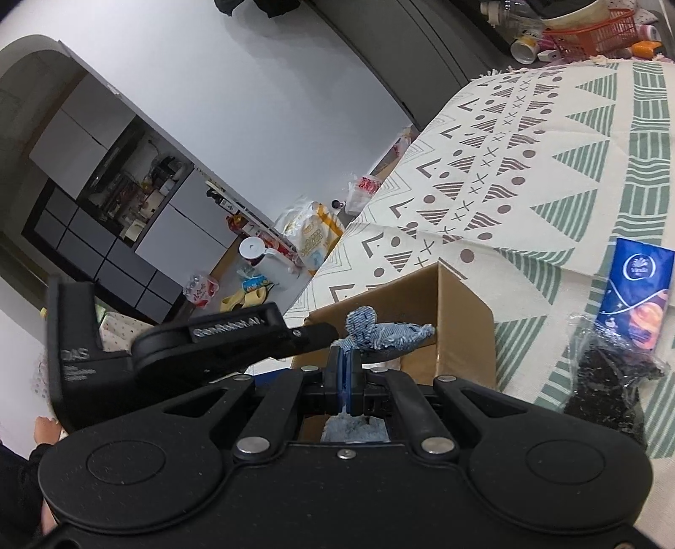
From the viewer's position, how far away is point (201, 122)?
3.554 ft

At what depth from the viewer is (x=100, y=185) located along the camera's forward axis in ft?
6.661

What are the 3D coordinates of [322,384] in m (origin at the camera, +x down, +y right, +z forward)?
(0.035, -0.008, 0.100)

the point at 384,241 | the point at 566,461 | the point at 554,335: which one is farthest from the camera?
the point at 384,241

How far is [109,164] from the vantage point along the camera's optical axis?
6.289 ft

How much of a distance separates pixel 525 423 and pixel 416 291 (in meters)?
0.181

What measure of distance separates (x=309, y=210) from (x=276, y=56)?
739mm

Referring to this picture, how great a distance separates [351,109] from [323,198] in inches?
18.33

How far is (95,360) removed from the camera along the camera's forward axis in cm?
11.4

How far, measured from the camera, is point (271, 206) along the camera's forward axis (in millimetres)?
1330

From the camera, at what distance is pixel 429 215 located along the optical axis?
40.4 cm

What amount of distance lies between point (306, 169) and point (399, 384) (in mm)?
1378

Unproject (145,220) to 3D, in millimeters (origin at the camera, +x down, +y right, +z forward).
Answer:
(-458, -1594, 2110)

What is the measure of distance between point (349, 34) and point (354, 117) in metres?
0.445

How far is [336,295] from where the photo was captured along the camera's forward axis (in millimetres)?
448

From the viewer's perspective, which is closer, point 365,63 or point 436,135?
point 436,135

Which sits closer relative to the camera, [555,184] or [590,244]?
[590,244]

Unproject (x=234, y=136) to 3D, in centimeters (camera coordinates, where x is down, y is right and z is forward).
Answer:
(-59.4, -46.5, 116.7)

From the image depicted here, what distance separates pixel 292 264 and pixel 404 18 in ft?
4.035

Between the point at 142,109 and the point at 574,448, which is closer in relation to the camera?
the point at 574,448

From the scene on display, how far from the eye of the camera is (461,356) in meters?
0.176

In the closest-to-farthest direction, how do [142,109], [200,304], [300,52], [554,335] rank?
[554,335], [142,109], [300,52], [200,304]

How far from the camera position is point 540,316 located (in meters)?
0.224
